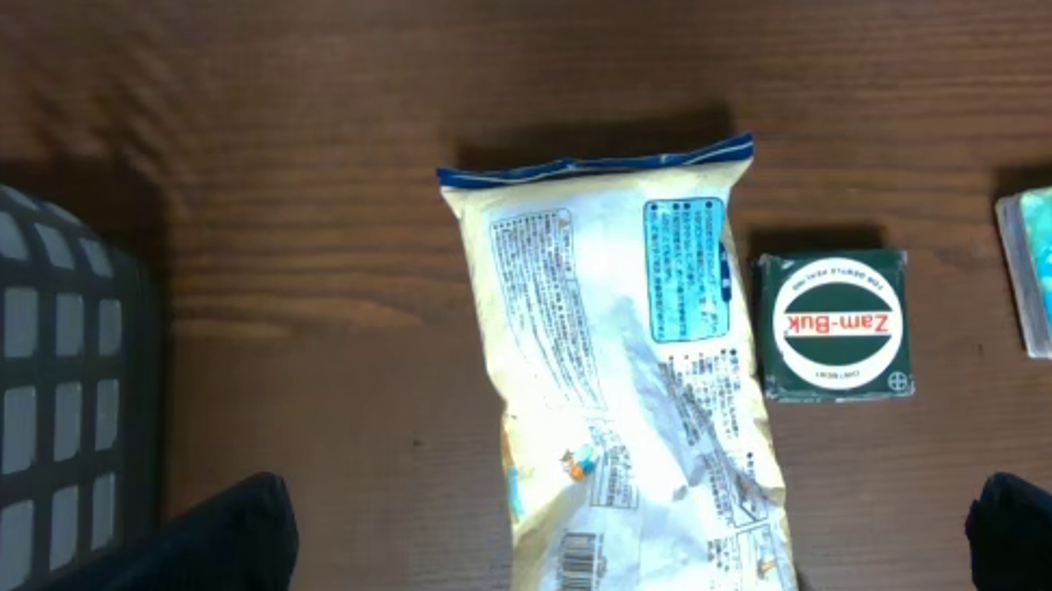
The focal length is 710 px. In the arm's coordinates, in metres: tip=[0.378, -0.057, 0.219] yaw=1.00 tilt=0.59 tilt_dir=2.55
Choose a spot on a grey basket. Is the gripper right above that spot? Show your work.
Grey basket: at (46, 338)
Spot straight below the gripper: (616, 415)
Offset right in the picture ≈ -0.193 m
Offset up in the picture ≈ 0.027 m
Picture right, in the arm's axes = (cos(yaw), sin(yaw)) = (cos(1.00), sin(1.00)) = (0.540, 0.841)
Picture up, in the arm's axes = (-sin(yaw), cos(yaw)) = (-0.841, 0.540)
Move = offset right × picture right + offset up × picture up = -0.193 × (0.540, 0.841) + 0.027 × (-0.841, 0.540) = (-0.127, -0.148) m
New position = tip + move = (0.378, -0.057) + (-0.127, -0.148) = (0.251, -0.205) m
Distance to move = √((-0.127)² + (-0.148)²) = 0.195 m
Lined up (within 0.02 m)? 0.195 ≥ 0.02, so no
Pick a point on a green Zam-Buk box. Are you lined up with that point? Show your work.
Green Zam-Buk box: at (834, 327)
Spot straight below the gripper: (616, 415)
Offset right in the picture ≈ 0.092 m
Offset up in the picture ≈ 0.035 m
Picture right, in the arm's axes = (cos(yaw), sin(yaw)) = (cos(1.00), sin(1.00)) = (0.540, 0.841)
Picture up, in the arm's axes = (-sin(yaw), cos(yaw)) = (-0.841, 0.540)
Move = offset right × picture right + offset up × picture up = 0.092 × (0.540, 0.841) + 0.035 × (-0.841, 0.540) = (0.020, 0.096) m
New position = tip + move = (0.378, -0.057) + (0.020, 0.096) = (0.398, 0.039) m
Distance to move = √(0.020² + 0.096²) = 0.098 m
Lined up (within 0.02 m)? 0.098 ≥ 0.02, so no
